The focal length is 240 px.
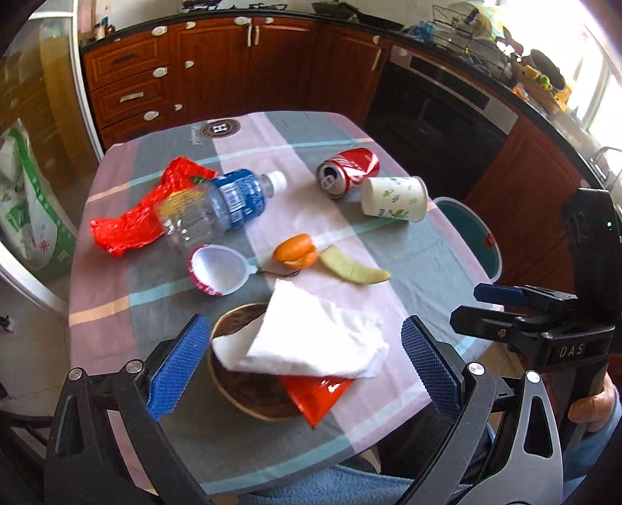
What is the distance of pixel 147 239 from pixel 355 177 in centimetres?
27.7

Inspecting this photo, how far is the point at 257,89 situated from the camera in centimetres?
108.3

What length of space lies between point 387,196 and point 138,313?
327 millimetres

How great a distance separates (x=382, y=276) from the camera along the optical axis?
0.255 m

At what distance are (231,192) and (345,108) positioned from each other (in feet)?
3.713

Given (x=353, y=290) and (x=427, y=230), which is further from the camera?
(x=427, y=230)

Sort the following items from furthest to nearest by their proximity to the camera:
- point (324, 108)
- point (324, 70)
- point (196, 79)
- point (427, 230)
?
point (324, 108) → point (324, 70) → point (196, 79) → point (427, 230)

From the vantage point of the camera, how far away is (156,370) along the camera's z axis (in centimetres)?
6.5

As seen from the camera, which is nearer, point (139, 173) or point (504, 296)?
point (504, 296)

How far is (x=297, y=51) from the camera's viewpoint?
0.970m

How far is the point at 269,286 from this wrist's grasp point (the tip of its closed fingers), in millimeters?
123

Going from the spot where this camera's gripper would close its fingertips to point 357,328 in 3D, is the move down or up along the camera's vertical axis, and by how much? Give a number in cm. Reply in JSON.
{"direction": "down", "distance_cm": 4.3}

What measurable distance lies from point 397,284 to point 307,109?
145.6 cm

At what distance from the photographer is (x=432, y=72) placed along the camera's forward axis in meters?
0.599

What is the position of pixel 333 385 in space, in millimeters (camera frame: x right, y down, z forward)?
(23, 103, 163)

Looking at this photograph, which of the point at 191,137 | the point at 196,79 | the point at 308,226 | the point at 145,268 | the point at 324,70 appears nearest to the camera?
the point at 145,268

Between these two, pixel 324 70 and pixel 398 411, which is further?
pixel 324 70

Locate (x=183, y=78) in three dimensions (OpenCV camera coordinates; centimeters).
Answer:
(-57.7, -83.6, 81.3)

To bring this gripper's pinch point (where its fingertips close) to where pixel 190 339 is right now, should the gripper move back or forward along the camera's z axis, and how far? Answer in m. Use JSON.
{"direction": "back", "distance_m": 0.040}

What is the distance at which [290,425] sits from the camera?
173mm

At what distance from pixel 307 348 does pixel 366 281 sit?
0.419ft

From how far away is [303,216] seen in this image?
31.1 cm

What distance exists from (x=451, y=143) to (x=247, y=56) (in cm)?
103.1

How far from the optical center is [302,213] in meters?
0.314

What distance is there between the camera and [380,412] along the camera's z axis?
0.187m

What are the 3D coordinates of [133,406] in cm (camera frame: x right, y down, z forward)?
(-5.0, 4.5, 4.6)

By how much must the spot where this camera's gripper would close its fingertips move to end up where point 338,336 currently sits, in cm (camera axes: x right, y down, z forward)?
(2.9, 3.6, 6.1)
